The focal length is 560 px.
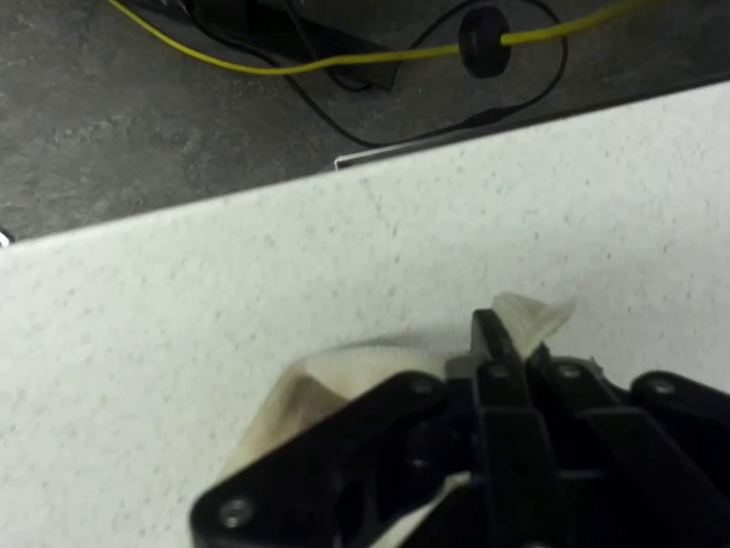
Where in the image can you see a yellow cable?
[393, 55]

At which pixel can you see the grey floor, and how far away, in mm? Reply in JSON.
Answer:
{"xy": [96, 136], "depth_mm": 1043}

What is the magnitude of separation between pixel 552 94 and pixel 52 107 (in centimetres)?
97.1

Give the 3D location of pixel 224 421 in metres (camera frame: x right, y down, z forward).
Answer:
(-0.061, 0.064, 0.247)

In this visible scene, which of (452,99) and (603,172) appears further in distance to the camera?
(452,99)

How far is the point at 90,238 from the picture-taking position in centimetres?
23.1

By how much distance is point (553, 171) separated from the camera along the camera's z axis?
25.7 cm

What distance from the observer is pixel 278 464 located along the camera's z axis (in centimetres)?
9.7

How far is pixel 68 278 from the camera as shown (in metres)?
0.23

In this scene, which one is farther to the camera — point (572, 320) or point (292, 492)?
point (572, 320)

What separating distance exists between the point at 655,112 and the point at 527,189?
0.247ft

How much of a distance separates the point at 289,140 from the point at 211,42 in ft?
0.72

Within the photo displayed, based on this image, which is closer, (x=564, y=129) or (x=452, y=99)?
(x=564, y=129)

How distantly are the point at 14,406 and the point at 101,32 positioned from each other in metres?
0.98

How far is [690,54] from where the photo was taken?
121.0cm

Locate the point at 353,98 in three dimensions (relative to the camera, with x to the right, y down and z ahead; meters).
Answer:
(-0.023, -0.348, 1.109)

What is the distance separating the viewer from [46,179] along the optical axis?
3.413 feet

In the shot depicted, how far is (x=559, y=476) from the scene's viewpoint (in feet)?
0.29

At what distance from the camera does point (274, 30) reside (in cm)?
103.0
